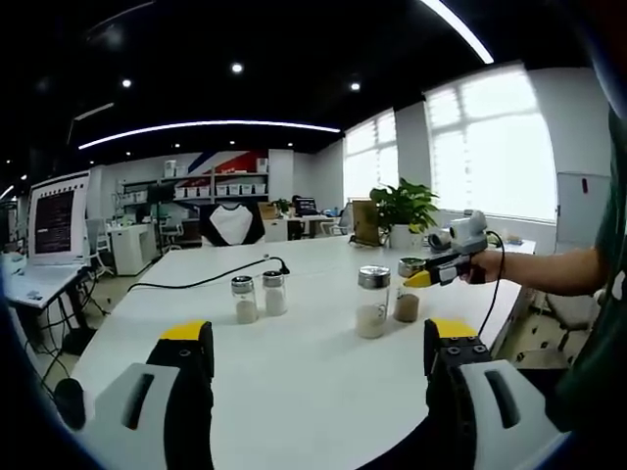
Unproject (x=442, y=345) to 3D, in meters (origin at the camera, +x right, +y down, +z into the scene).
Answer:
(0.059, 0.054, 0.075)

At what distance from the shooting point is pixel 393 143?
3.056 m

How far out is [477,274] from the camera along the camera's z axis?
0.950 ft

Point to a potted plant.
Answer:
(404, 211)

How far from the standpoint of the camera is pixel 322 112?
12.110 feet

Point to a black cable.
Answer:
(201, 281)

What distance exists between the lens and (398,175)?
2.983 m

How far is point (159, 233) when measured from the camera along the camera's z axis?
111.35 inches

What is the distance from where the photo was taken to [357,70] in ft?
7.408

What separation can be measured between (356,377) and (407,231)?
84.1 centimetres

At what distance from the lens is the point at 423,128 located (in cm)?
235.8

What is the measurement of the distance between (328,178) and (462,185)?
11.715ft

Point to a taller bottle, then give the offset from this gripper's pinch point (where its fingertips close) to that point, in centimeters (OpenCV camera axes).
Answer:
(373, 304), offset (8.7, 6.3, 18.2)

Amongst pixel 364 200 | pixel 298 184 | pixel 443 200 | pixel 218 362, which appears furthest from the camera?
pixel 298 184

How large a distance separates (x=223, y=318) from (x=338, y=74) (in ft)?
10.824

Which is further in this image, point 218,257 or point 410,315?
point 218,257

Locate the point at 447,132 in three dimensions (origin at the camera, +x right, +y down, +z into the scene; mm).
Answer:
(1654, -1306, 2082)

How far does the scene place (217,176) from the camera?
4564 mm

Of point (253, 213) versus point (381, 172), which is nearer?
point (253, 213)

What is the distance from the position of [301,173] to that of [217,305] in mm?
5539
